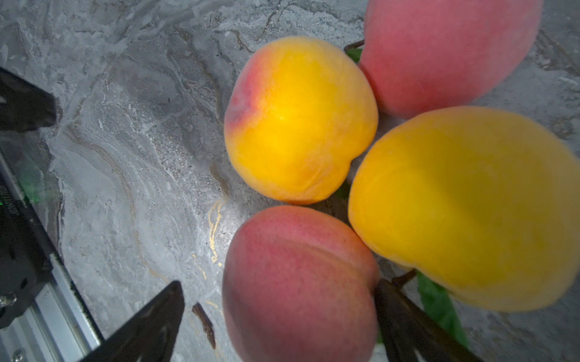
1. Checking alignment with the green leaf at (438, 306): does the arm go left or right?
right
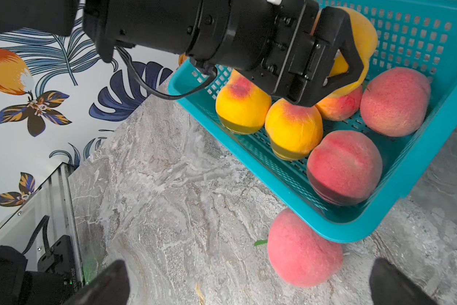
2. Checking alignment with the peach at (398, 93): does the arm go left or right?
right
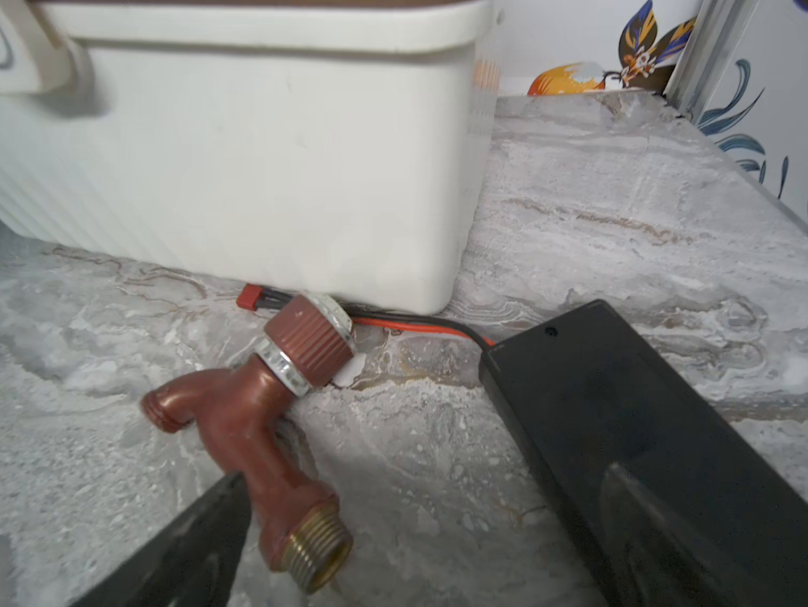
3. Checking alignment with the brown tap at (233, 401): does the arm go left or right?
left
